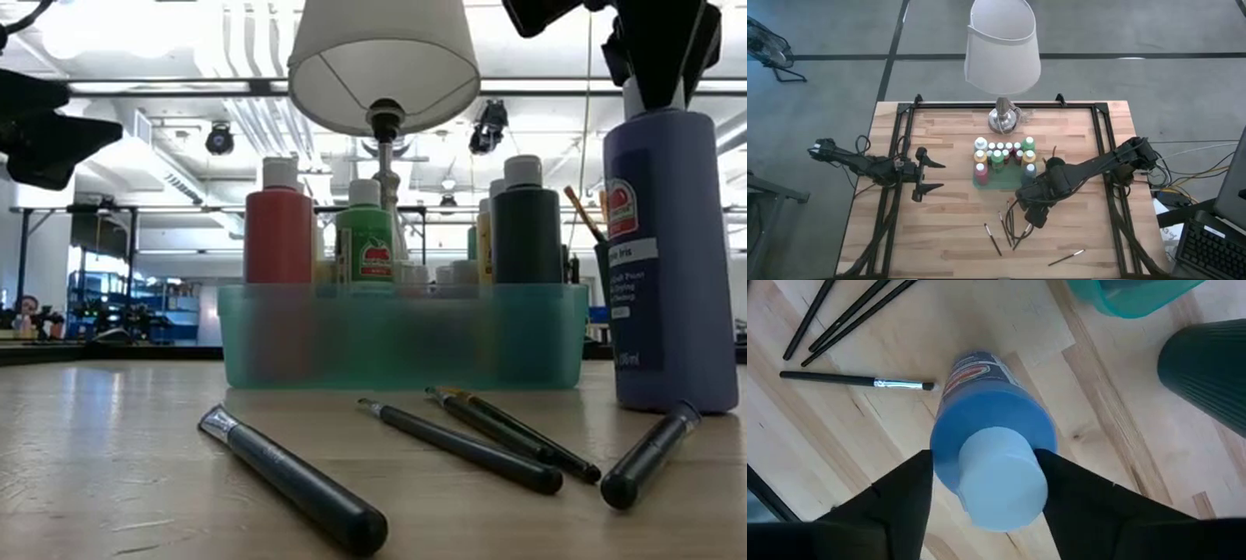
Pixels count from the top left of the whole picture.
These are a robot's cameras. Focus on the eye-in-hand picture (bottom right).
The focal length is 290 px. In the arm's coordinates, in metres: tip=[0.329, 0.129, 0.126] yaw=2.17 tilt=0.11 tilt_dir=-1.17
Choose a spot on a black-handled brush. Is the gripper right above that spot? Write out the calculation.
Black-handled brush: pixel (856, 381)
Going straight down, the gripper lands at: (990, 463)
Error right in the picture ≈ -0.114 m
Error up in the picture ≈ 0.002 m
Picture right, in the arm's axes = (cos(yaw), sin(yaw)) = (cos(2.17), sin(2.17)) = (-0.564, 0.826)
Picture up, in the arm's axes = (-sin(yaw), cos(yaw)) = (-0.826, -0.564)
Move = error right × picture right + error up × picture up = -0.114 × (-0.564, 0.826) + 0.002 × (-0.826, -0.564) = (0.063, -0.095) m
Goal = tip + move = (0.329, 0.129) + (0.063, -0.095) = (0.392, 0.034) m
Length of the move = √(0.063² + (-0.095)²) = 0.114 m
Lined up (within 0.02 m)? 0.114 ≥ 0.02, so no
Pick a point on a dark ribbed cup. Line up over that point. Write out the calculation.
Dark ribbed cup: pixel (1206, 370)
Going straight down, the gripper lands at: (990, 463)
Error right in the picture ≈ 0.127 m
Error up in the picture ≈ 0.023 m
Picture right, in the arm's axes = (cos(yaw), sin(yaw)) = (cos(2.17), sin(2.17)) = (-0.564, 0.826)
Picture up, in the arm's axes = (-sin(yaw), cos(yaw)) = (-0.826, -0.564)
Move = error right × picture right + error up × picture up = 0.127 × (-0.564, 0.826) + 0.023 × (-0.826, -0.564) = (-0.091, 0.092) m
Goal = tip + move = (0.329, 0.129) + (-0.091, 0.092) = (0.238, 0.221) m
Length of the move = √((-0.091)² + 0.092²) = 0.129 m
Lined up to begin with (within 0.02 m)? 0.129 ≥ 0.02, so no
